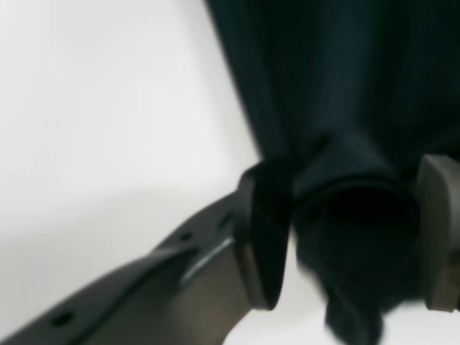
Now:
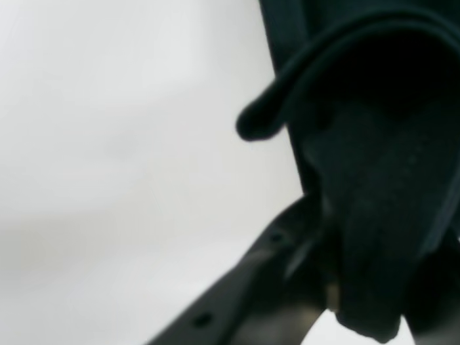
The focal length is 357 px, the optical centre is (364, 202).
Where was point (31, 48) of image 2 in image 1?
[21, 150]
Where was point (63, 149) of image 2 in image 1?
[51, 232]
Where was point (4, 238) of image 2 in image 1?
[3, 310]
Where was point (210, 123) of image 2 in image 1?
[171, 206]
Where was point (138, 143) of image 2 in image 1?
[112, 224]
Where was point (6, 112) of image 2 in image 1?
[2, 203]
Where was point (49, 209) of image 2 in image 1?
[41, 283]
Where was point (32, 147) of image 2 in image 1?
[24, 231]
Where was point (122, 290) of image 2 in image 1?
out of view
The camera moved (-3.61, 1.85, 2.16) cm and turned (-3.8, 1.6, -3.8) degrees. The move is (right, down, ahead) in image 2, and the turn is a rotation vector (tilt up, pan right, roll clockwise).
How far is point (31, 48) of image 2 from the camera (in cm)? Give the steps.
In image 1: (21, 150)
Lens distortion: too large to triangulate
Estimated depth ≈ 16.7 cm
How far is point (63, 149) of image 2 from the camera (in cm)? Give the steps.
In image 1: (51, 232)
Lens distortion: small
With the camera's turn undone = (51, 232) rotated by (3.8, -1.6, 3.8) degrees = (33, 187)
Shift in y = 187 − 149 = 38 px
Pixels from centre = 187 − 202 = -15 px
Depth = (focal length × move down − pixels from centre × move ahead) ÷ shift = (357 × 1.85 − (-15) × 2.16) ÷ 38 = (660.45 − (-32.4)) ÷ 38 = 692.85 ÷ 38 = 18.2 cm
